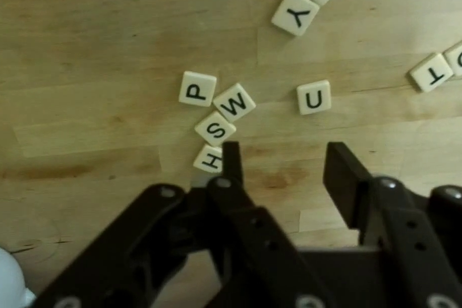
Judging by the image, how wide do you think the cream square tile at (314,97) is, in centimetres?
Around 1.9cm
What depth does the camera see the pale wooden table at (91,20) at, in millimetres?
Around 187mm
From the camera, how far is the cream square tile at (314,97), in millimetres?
Around 217mm
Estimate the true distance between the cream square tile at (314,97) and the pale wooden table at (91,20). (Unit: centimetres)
Around 13.0cm
